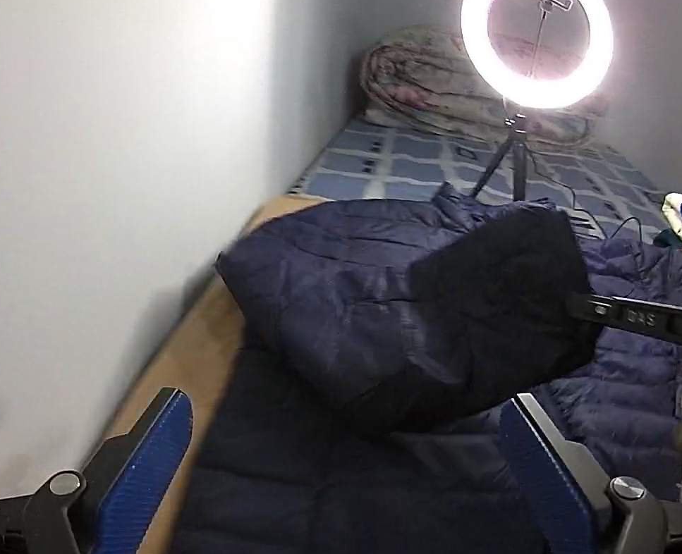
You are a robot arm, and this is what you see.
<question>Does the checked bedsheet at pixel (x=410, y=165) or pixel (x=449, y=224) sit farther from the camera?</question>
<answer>checked bedsheet at pixel (x=410, y=165)</answer>
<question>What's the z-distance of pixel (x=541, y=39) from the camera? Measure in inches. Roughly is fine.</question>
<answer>23</answer>
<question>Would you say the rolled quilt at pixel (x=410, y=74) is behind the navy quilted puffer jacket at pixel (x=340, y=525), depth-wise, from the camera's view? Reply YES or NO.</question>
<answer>YES.</answer>
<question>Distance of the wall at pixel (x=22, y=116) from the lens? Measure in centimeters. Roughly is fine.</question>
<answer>21</answer>
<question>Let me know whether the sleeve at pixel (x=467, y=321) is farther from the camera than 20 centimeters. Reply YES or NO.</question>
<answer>YES.</answer>
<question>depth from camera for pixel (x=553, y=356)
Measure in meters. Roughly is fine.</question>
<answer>0.29</answer>
